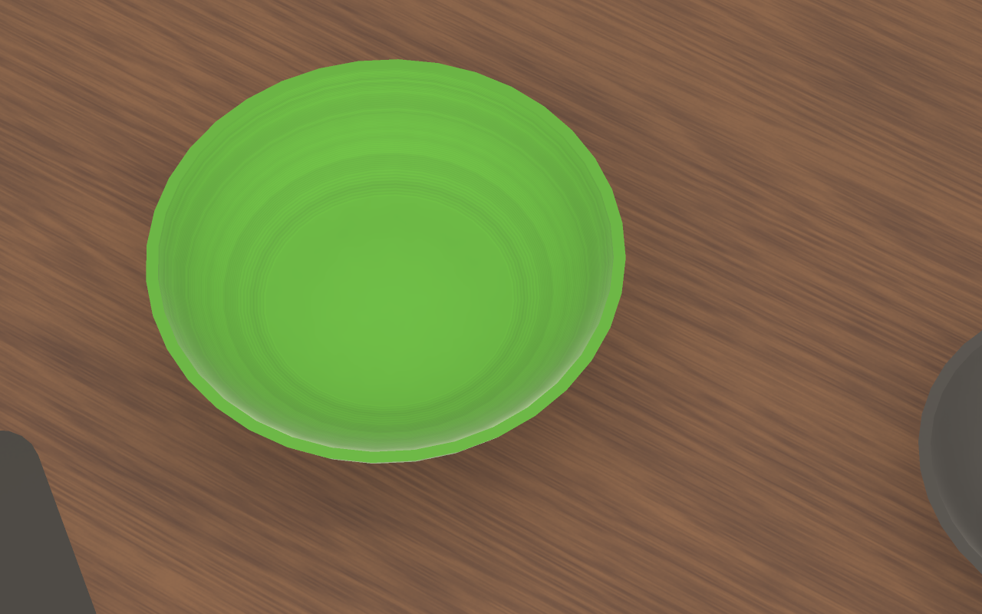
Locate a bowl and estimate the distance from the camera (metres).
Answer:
[385,261], 0.695 metres

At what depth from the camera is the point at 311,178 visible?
704 mm

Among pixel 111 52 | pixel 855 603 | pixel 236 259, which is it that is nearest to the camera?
pixel 855 603

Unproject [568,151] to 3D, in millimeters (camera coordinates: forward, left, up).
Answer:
(688, -20, 40)

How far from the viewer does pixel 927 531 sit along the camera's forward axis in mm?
657

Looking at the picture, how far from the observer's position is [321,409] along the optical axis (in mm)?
669

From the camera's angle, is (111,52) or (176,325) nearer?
(176,325)

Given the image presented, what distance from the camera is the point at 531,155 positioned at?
0.696 metres

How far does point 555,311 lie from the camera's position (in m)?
0.680

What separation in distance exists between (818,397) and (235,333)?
0.489 feet

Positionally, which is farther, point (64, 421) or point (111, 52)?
point (111, 52)

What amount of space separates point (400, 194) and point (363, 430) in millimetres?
74

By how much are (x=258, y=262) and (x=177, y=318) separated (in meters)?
0.035

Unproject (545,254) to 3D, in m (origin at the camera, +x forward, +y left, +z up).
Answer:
(0.690, -0.014, 0.014)

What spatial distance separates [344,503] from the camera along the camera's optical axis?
0.662 meters

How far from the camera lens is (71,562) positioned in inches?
25.72

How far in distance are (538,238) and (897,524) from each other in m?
0.118

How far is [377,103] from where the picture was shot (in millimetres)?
704
